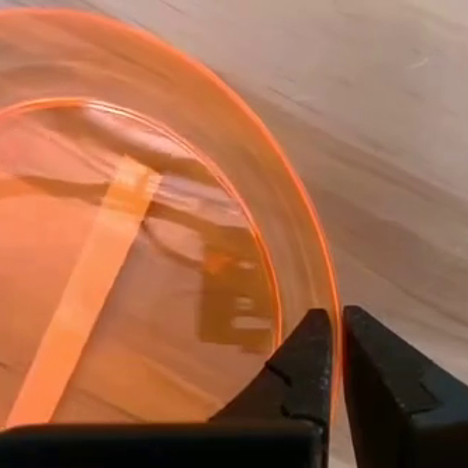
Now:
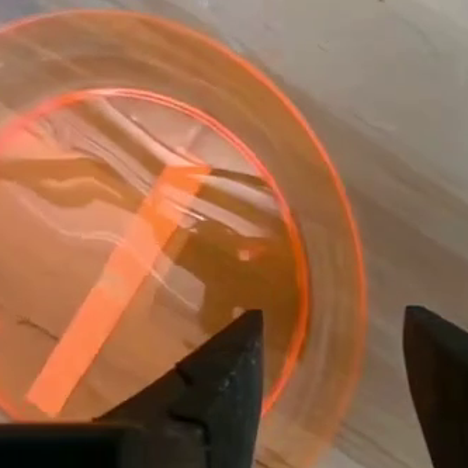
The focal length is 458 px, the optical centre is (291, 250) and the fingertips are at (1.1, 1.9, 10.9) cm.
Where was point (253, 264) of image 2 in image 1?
[217, 267]
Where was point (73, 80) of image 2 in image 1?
[3, 96]
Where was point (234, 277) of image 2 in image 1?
[200, 282]
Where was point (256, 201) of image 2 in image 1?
[212, 204]
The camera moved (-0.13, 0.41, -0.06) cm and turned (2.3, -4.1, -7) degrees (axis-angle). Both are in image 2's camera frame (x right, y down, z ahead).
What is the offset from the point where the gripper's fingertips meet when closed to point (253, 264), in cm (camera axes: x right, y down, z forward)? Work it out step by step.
Match in image 1: (217, 267)
Lens distortion: small
Without the rotation = (217, 267) rotated by (-2.3, 4.1, 7) degrees = (247, 278)
Shift in y = 278 − 264 = 14 px
Pixels from centre = 278 − 250 = 28 px
Depth = (focal length × move down − pixels from centre × move ahead) ÷ shift = (458 × 0.41 − 28 × (-0.06)) ÷ 14 = (187.78 − (-1.68)) ÷ 14 = 189.46 ÷ 14 = 13.5 cm
Right of the camera = (x − centre x) × depth ÷ focal length = (253 − 291) × 13.5 ÷ 458 = -1.1 cm
Down from the camera = (y − centre y) × depth ÷ focal length = (264 − 250) × 13.5 ÷ 458 = 0.4 cm
From the fingertips = (right, down, depth) − fingertips = (-1.1, 0.4, 13.5) − (1.1, 1.9, 10.9) = (-2.2, -1.5, 2.6) cm
Would closing now pinch that exact spot? no
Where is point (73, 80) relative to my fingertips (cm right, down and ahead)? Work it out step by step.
Match in image 1: (3, 96)
Lens distortion: small, but the parallax is too slight for a reliable depth
Depth by eye ≈ 14.1 cm
Right of the camera = (x − centre x) × depth ÷ focal length = (73 − 291) × 14.1 ÷ 458 = -6.7 cm
Down from the camera = (y − centre y) × depth ÷ focal length = (80 − 250) × 14.1 ÷ 458 = -5.2 cm
From the fingertips = (right, down, depth) − fingertips = (-6.7, -5.2, 14.1) − (1.1, 1.9, 10.9) = (-7.8, -7.1, 3.2) cm
Would closing now pinch that exact spot? no
